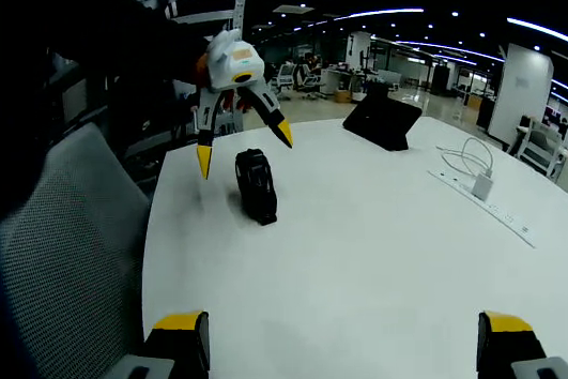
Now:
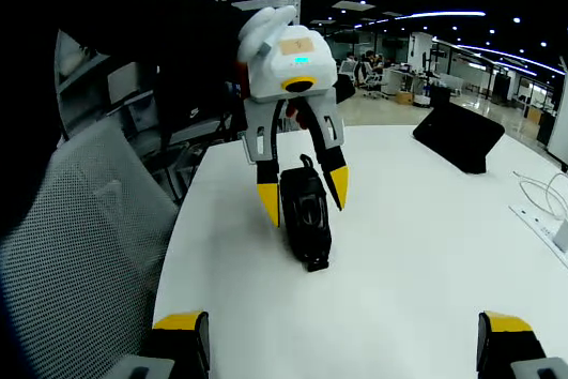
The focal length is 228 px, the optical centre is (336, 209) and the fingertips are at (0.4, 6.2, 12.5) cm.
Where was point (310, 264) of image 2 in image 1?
[262, 219]
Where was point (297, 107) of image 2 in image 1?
[240, 94]
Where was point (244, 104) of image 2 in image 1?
[200, 95]
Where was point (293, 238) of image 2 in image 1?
[246, 201]
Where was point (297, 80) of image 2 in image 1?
[242, 74]
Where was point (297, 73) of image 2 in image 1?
[243, 69]
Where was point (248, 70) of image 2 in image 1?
[210, 71]
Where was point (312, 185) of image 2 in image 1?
[260, 159]
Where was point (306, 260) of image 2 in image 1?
[259, 217]
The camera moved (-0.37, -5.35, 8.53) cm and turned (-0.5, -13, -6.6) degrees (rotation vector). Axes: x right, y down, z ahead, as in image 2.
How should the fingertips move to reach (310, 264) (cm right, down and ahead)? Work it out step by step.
In image 1: (262, 219)
Lens distortion: small
With the camera's turn undone = (262, 219) rotated by (0.5, 13, 6.6) degrees = (316, 211)
Disparity in y = 211 - 264 = -53 px
Pixels from centre = 211 - 209 = 2 px
Depth = (focal length * move down - pixels from centre * move ahead) / disparity = (228 * (-5.35) - 2 * 8.53) / (-53) = (-1219.8 - 17.06) / (-53) = -1236.86 / (-53) = 23.3 cm
Right of the camera ≈ -2.7 cm
Down from the camera ≈ 5.8 cm
Offset = (right, down, depth) - fingertips = (-2.7, 5.8, 23.3) - (0.4, 6.2, 12.5) = (-3.1, -0.4, 10.8) cm
If I closed now, would that point be between the fingertips? no
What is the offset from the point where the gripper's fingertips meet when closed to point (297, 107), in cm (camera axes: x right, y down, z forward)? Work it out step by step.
In image 1: (240, 94)
Lens distortion: too large to triangulate
Depth by eye ≈ 21.6 cm
Right of the camera ≈ -4.0 cm
Down from the camera ≈ -10.6 cm
Offset = (right, down, depth) - fingertips = (-4.0, -10.6, 21.6) - (0.4, 6.2, 12.5) = (-4.4, -16.8, 9.1) cm
If I closed now, would that point be between the fingertips? no
